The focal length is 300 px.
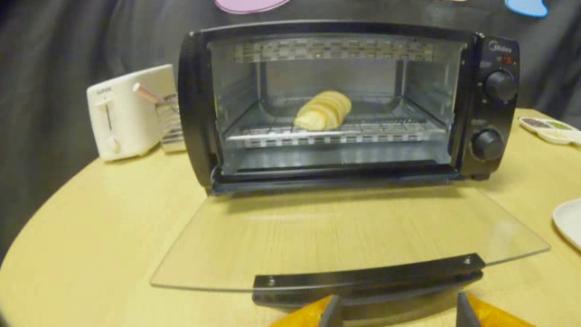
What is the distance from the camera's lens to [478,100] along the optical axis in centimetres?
24.5

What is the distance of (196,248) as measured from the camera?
0.25 metres

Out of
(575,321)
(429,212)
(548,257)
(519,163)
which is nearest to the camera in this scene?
(575,321)

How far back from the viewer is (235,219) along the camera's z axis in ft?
0.94

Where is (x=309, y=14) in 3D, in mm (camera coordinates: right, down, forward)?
(11, -431, 670)

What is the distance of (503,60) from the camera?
0.22m

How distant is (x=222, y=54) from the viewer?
268 mm

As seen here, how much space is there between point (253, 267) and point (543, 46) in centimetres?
104.0

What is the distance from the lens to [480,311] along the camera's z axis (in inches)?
3.93

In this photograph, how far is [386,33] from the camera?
0.23 metres

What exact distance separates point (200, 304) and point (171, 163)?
0.977 feet

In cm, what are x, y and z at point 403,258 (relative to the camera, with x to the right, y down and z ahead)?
(8.3, 8.5, 20.5)

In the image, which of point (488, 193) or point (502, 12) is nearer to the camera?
point (488, 193)

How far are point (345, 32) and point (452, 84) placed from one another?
127 mm

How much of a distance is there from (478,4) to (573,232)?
30.21 inches

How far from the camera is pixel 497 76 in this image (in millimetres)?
224

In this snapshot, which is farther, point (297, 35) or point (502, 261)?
point (297, 35)

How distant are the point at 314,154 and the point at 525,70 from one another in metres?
0.85

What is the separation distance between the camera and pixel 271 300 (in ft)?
0.55

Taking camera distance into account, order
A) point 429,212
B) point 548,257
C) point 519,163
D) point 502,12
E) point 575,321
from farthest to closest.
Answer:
point 502,12, point 519,163, point 429,212, point 548,257, point 575,321

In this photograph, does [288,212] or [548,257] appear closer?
[548,257]

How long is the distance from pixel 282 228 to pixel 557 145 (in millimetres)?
569

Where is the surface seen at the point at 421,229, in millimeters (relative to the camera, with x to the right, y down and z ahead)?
(115, 69, 240)
